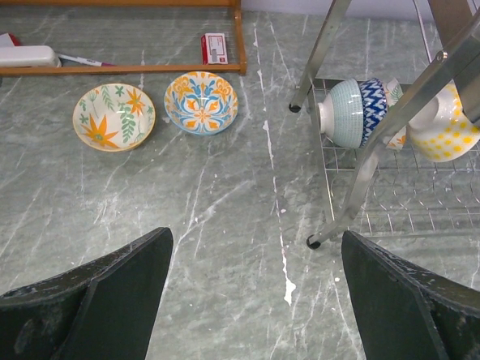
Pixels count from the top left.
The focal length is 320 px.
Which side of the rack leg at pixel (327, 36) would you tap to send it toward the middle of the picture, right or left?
right
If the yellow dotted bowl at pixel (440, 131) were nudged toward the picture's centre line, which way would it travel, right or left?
left
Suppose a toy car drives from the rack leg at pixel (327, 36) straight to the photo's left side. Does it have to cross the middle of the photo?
yes
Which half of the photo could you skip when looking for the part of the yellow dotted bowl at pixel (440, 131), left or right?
left
